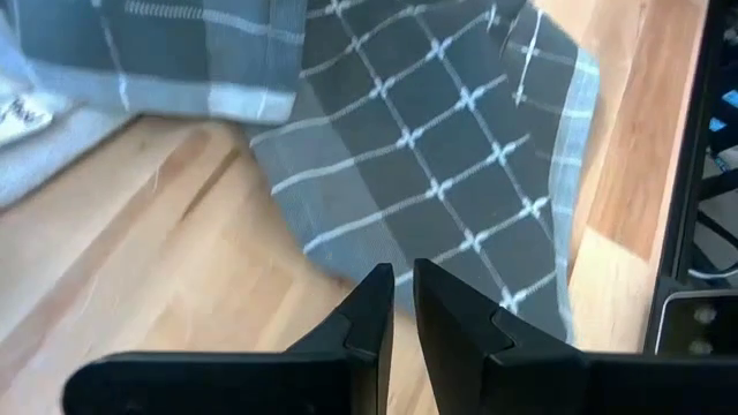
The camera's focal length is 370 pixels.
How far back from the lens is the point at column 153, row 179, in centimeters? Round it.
18 centimeters

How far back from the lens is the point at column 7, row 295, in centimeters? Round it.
15 centimeters

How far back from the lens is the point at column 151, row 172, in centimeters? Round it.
18 centimeters

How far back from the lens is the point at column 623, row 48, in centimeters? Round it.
29 centimeters

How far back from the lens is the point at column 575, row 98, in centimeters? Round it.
24 centimeters

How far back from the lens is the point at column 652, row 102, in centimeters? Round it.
28 centimeters

